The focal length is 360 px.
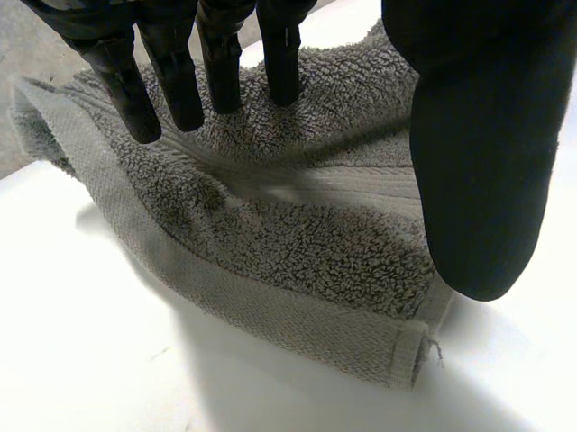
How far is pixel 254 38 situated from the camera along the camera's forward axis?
0.743m

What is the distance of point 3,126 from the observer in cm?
58.5

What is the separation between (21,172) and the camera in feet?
1.919

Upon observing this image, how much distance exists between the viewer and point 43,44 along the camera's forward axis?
574 mm
